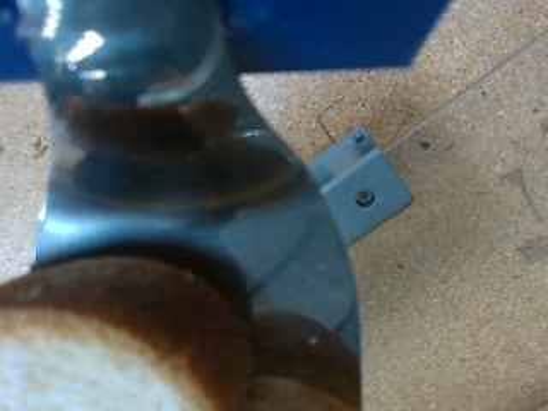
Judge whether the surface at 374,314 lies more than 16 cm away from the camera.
yes
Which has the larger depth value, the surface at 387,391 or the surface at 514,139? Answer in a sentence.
Measured from the camera, the farther of the surface at 387,391 and the surface at 514,139 is the surface at 387,391.
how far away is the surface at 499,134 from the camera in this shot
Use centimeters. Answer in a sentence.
Measured from the camera, the surface at 499,134 is 23.8 cm away.
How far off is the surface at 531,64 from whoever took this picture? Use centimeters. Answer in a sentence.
Judging by eye, the surface at 531,64 is 22.9 cm from the camera.
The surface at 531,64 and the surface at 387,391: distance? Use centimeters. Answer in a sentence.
The distance of the surface at 531,64 from the surface at 387,391 is about 17.3 cm.
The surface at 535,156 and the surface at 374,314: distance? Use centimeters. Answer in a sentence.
The Euclidean distance from the surface at 535,156 to the surface at 374,314 measures 10.6 cm.
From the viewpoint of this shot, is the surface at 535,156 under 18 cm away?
no
